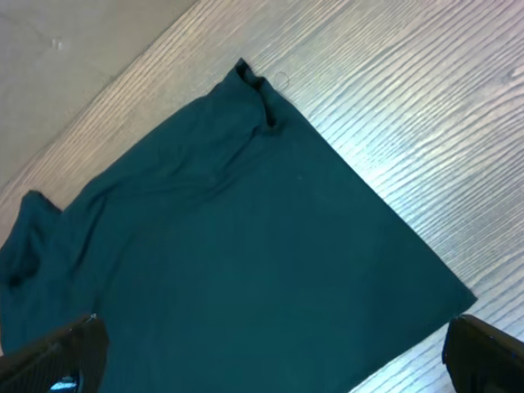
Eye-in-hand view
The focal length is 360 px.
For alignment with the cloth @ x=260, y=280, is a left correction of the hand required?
Yes.
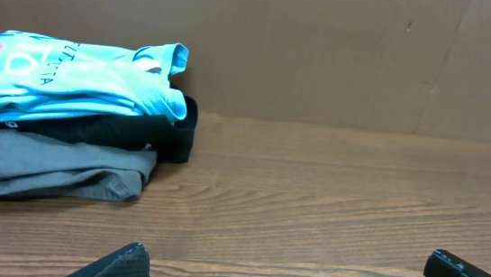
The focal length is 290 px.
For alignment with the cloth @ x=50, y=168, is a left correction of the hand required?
Yes.
